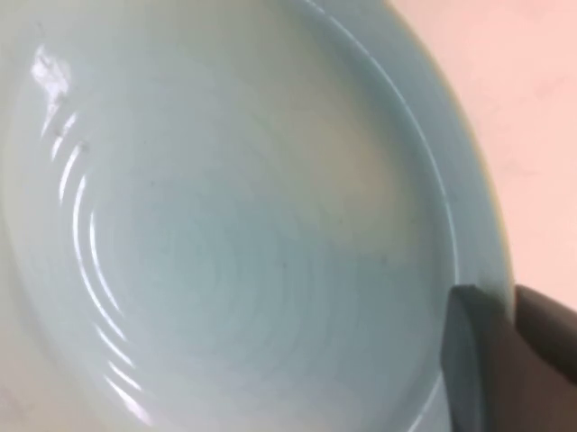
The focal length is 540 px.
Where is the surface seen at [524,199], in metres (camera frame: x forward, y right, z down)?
(0.244, 0.108, -0.010)

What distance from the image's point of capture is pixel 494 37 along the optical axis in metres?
0.25

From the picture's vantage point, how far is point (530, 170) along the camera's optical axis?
24.2 cm

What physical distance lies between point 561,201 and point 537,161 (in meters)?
0.02

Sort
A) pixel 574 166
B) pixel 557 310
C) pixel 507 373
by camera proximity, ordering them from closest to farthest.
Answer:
1. pixel 507 373
2. pixel 557 310
3. pixel 574 166

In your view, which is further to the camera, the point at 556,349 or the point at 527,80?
the point at 527,80

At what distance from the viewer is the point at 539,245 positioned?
0.794ft

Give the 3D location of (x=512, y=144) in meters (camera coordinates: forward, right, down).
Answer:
(0.245, 0.103, -0.035)

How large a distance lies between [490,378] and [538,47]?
0.20 m

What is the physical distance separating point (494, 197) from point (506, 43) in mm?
69

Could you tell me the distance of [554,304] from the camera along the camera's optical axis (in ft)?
0.34

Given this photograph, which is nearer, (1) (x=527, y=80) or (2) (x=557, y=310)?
(2) (x=557, y=310)

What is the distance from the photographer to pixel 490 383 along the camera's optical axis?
0.08m

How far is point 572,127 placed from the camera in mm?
236

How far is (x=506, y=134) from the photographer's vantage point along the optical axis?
0.806 feet

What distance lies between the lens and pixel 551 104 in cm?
23.8

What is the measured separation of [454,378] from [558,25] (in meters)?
0.19

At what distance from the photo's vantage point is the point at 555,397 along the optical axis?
7.4 cm

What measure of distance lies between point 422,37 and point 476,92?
0.04m

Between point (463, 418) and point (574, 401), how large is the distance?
0.104ft

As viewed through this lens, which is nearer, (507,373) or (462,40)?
(507,373)

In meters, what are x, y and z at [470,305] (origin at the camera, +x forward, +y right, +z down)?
(0.104, 0.036, 0.016)

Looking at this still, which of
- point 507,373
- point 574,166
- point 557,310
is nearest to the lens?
point 507,373
